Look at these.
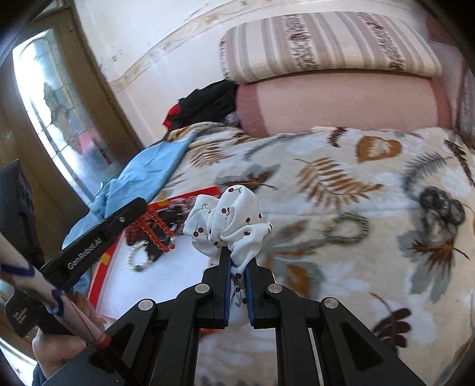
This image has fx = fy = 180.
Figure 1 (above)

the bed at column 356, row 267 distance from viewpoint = 7.0 inches
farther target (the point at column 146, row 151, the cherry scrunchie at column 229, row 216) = the point at column 146, row 151
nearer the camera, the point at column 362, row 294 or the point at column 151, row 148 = the point at column 362, row 294
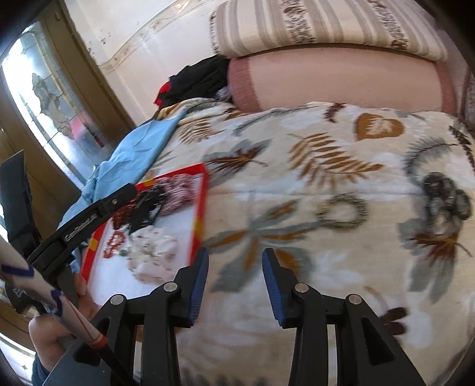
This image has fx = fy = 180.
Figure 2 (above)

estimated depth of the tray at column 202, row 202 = 10.7 inches
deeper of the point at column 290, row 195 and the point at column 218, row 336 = the point at column 290, row 195
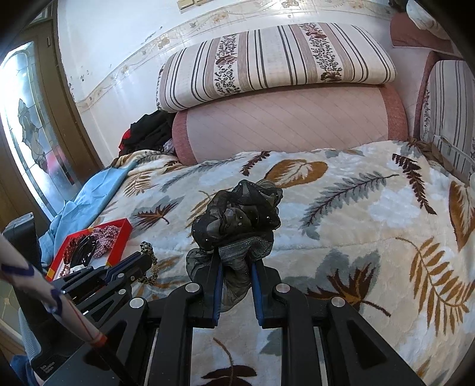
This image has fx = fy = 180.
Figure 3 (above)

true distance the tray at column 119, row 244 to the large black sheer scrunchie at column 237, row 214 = 12.2 inches
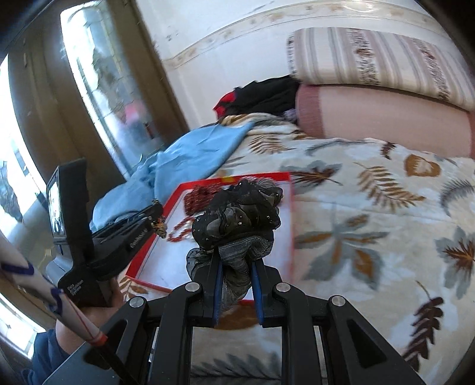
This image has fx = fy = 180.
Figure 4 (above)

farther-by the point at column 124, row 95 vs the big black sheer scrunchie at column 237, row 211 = 27.0 inches
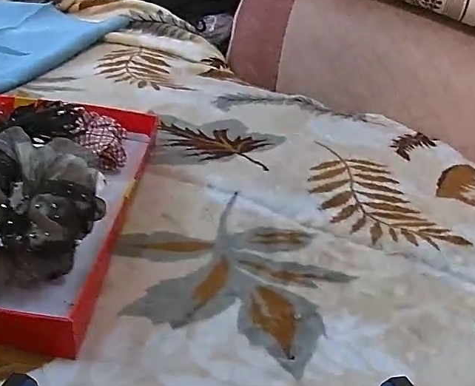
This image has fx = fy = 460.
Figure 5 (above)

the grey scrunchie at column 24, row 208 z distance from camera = 8.7 inches
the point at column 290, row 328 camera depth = 10.3 inches
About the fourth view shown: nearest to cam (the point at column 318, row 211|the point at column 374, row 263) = the point at column 374, row 263
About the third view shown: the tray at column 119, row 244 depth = 11.9 inches
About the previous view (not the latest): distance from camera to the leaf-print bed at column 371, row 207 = 10.0 inches
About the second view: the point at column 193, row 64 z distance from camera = 26.9 inches
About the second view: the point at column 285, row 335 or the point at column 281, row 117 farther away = the point at column 281, row 117
